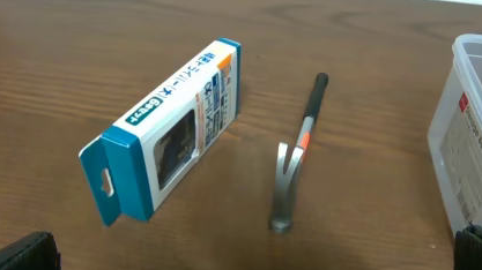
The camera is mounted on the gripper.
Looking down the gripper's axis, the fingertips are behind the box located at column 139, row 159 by 120 millimeters.
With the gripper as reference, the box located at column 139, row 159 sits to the left.
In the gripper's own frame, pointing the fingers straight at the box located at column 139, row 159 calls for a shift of 77 millimeters to the left and 51 millimeters down.
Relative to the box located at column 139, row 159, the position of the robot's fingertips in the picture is lower.
